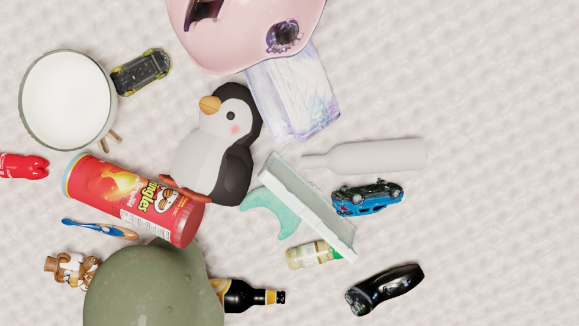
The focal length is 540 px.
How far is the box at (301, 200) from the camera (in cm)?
86.0
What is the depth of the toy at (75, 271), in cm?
94.9
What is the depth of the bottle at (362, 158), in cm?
87.6
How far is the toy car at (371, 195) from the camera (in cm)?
88.3
